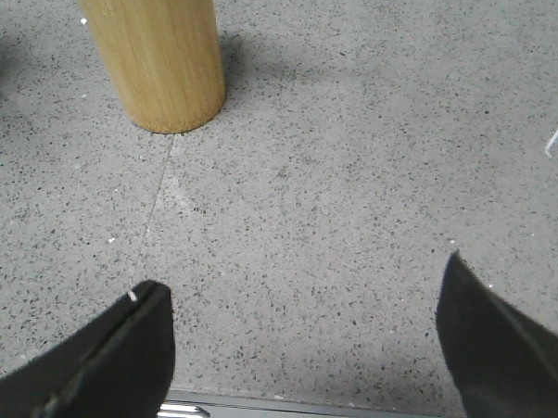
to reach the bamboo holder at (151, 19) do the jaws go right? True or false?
false
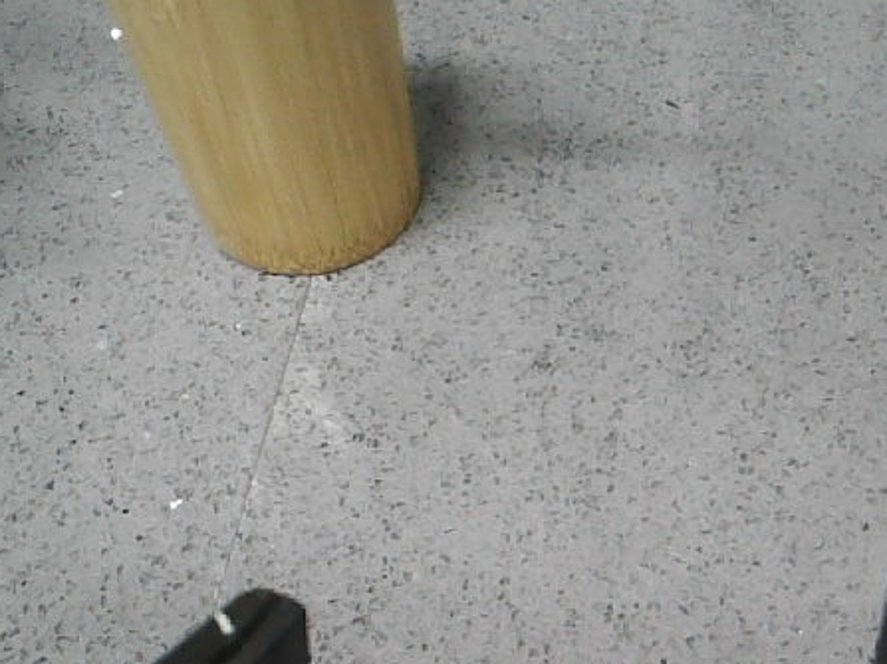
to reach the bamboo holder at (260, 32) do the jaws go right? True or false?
false
